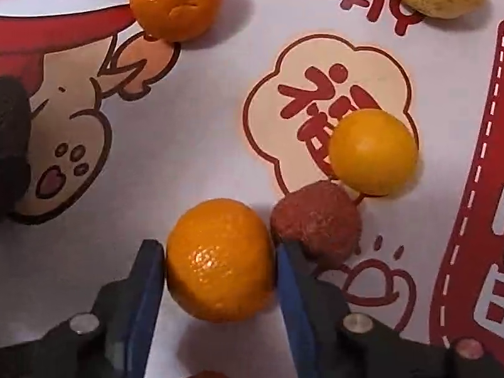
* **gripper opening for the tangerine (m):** 0.033
